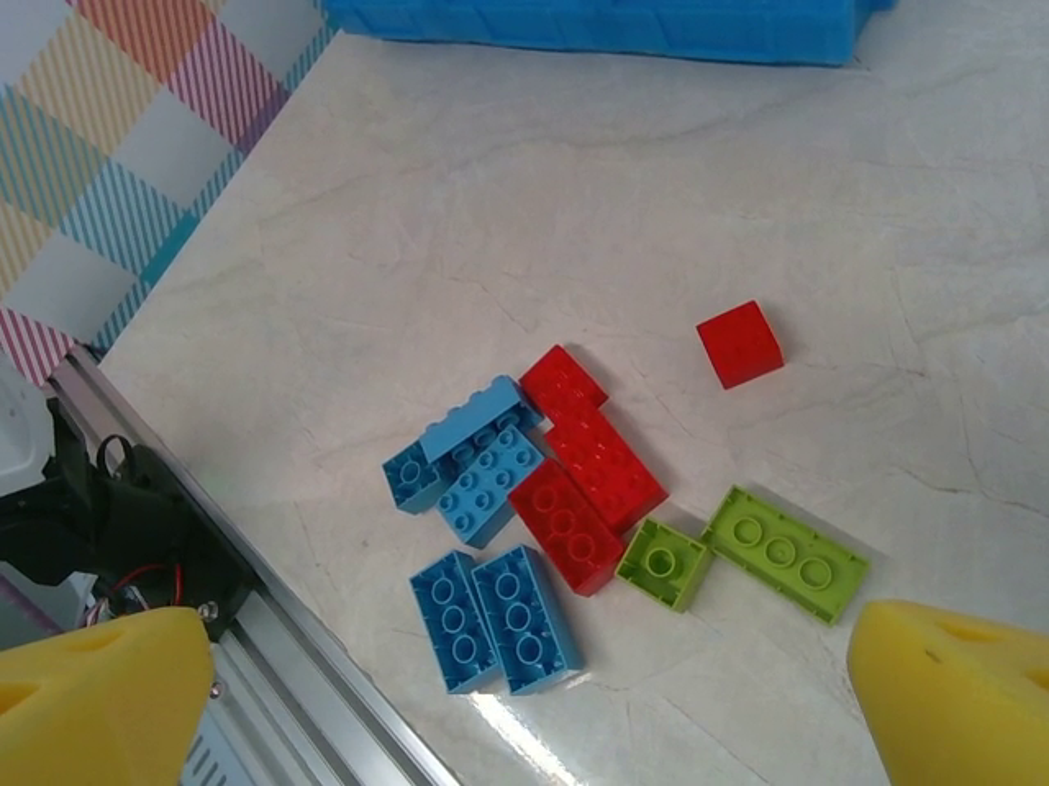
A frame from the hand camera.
1. More than 0.06 m wide: is that true of the lone red brick near column 738, row 344?
No
2. Is the lone red brick near column 738, row 344 or the table near column 494, row 197 the nearer one?
the lone red brick
3. How far are the table near column 494, row 197 and the lone red brick near column 738, row 344 from each other? Round it.
Just about 0.22 m.
